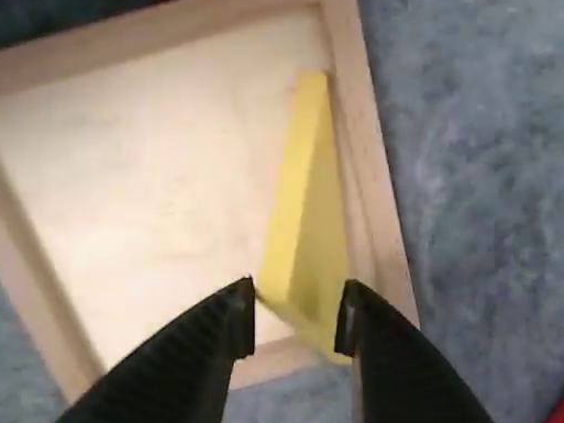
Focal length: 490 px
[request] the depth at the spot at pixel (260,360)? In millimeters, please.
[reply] Approx. 173 mm.
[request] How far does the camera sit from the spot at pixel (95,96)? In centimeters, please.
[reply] Approx. 14.1 cm.
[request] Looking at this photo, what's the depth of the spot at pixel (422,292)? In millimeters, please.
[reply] Approx. 171 mm.
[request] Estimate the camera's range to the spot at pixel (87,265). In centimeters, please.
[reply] Approx. 15.8 cm.
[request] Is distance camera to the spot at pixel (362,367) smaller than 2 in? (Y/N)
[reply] N.
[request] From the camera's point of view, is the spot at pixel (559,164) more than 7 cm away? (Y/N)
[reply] Y.
